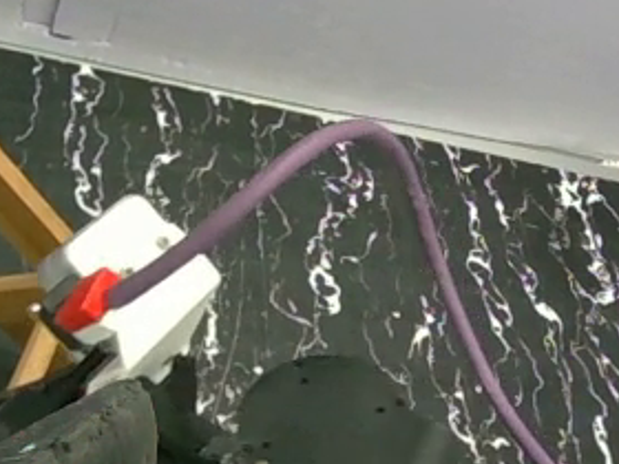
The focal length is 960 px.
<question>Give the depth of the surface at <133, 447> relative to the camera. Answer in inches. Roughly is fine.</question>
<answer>about 6 inches</answer>
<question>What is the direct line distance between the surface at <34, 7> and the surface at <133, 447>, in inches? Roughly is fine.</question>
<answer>about 27 inches</answer>
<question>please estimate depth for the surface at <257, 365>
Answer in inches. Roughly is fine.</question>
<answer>about 28 inches</answer>
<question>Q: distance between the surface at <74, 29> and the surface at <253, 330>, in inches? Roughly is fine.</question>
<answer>about 11 inches</answer>
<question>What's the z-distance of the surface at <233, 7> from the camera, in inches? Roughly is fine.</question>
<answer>about 31 inches</answer>
